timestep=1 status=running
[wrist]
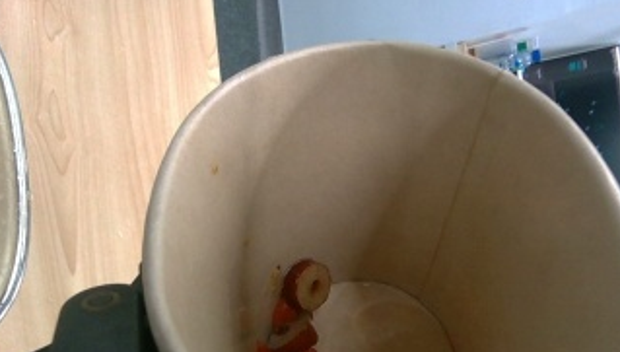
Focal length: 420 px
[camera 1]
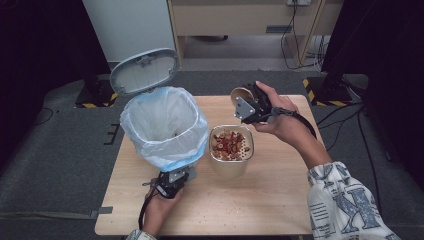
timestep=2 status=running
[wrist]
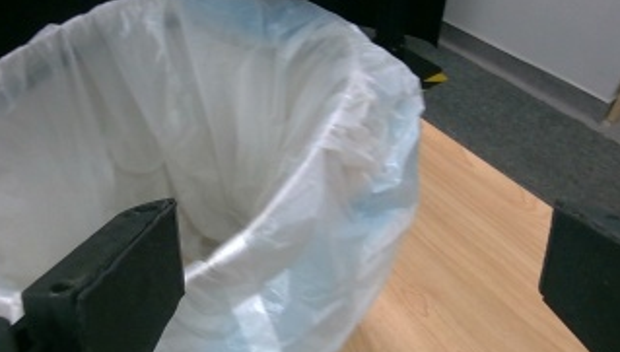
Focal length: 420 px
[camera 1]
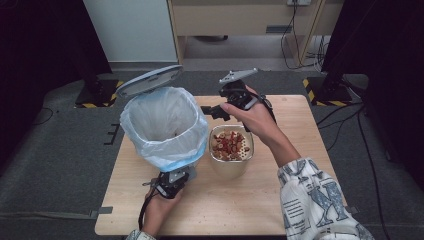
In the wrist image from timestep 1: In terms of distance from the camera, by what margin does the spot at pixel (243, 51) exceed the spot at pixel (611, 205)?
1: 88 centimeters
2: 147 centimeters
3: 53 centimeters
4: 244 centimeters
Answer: 2
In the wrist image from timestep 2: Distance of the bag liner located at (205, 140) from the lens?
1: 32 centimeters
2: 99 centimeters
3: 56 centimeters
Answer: 1
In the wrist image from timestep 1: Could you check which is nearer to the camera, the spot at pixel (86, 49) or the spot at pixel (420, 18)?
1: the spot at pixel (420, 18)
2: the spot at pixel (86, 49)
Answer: 2
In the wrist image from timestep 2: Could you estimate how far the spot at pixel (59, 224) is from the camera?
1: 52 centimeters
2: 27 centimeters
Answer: 2
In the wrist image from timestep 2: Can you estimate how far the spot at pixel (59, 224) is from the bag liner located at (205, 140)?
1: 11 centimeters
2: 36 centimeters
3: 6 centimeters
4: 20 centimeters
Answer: 1
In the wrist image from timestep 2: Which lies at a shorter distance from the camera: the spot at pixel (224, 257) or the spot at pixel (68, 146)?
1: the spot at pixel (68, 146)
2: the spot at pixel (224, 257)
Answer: 2
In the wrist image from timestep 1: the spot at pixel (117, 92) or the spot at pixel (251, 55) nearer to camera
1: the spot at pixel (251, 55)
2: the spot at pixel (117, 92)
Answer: 2
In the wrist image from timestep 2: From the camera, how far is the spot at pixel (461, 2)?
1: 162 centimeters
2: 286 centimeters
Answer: 1
